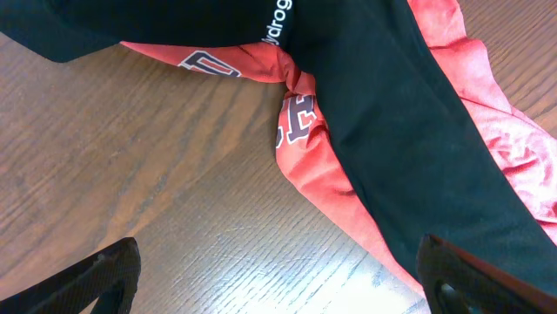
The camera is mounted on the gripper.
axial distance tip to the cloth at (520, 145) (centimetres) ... 16.1
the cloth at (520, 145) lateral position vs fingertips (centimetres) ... 21.7 to the right
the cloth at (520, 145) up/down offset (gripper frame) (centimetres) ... 2.4 down
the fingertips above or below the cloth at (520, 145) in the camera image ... below
